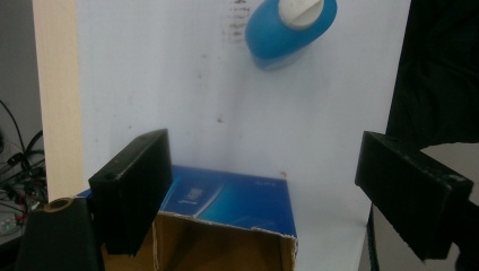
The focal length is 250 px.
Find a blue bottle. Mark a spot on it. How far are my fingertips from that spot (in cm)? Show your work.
Where the fingertips would meet: pixel (260, 151), depth ≈ 11.4 cm
Blue bottle: pixel (288, 23), depth ≈ 19.0 cm
Forward = object depth - fingertip depth = 19.0 - 11.4 = 7.6 cm
Right of the fingertips ≈ 2.8 cm
Down from the fingertips ≈ -9.5 cm
Distance = √(forward² + right² + down²) = √(7.6² + 2.8² + (-9.5)²) = 12.5 cm
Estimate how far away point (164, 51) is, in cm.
38.7
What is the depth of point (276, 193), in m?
0.342
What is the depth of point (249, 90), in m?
0.384
